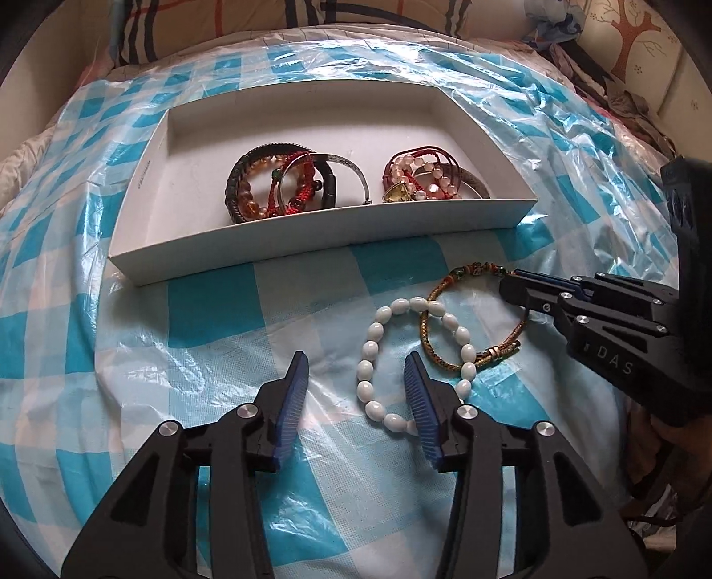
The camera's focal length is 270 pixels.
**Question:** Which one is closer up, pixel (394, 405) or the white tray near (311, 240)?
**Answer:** Pixel (394, 405) is closest.

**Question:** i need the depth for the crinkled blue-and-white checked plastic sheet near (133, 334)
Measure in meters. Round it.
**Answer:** Roughly 0.11 m from the viewpoint.

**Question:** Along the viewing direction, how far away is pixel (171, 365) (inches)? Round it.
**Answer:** Looks like 4 in.

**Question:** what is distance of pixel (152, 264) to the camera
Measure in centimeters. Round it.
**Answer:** Looks like 12 cm.

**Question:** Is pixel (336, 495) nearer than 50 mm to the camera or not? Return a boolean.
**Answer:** false

